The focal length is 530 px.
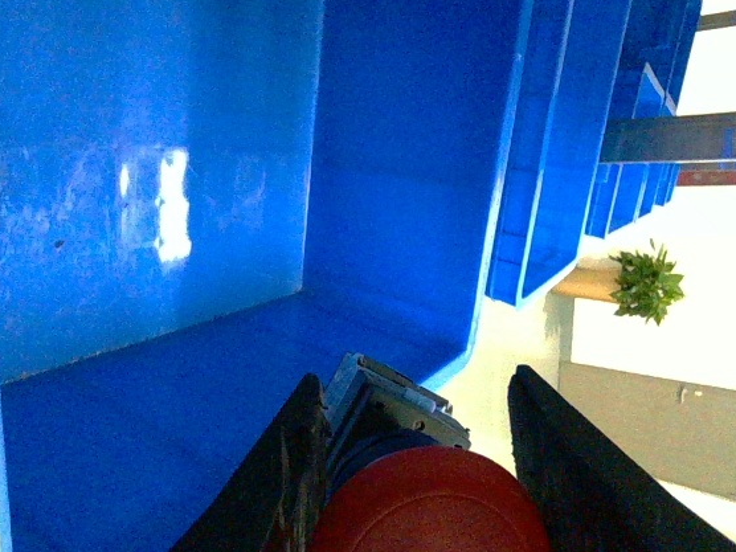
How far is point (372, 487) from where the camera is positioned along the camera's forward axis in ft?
0.244

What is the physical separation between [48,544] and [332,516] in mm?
182

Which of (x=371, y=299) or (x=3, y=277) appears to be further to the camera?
(x=371, y=299)

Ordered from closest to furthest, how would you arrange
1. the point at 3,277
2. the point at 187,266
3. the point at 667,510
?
the point at 667,510, the point at 3,277, the point at 187,266

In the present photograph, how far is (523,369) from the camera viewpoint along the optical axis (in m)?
0.095

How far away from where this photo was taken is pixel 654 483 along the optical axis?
69 millimetres

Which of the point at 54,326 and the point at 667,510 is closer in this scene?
the point at 667,510

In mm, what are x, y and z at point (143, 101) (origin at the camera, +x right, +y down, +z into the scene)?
(-136, -106, 315)

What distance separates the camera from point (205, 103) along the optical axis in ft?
1.157

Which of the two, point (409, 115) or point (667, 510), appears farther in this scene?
point (409, 115)

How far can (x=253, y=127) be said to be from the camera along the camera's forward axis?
39.2 cm

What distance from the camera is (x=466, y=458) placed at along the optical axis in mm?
80

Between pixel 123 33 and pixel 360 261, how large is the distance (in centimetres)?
24.3

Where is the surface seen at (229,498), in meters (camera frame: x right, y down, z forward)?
(-0.018, 0.028, 0.067)

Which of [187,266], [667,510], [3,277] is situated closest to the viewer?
[667,510]

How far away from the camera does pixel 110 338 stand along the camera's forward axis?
0.333 metres

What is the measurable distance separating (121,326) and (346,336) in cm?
16.6

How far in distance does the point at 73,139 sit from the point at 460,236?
0.266 metres

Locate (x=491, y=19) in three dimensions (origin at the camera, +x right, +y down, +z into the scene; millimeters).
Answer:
(84, -174, 356)

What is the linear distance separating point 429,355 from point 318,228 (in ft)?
0.489

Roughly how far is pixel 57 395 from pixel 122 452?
6.4cm

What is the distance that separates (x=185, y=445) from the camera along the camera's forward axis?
0.874 ft

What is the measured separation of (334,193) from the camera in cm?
45.2
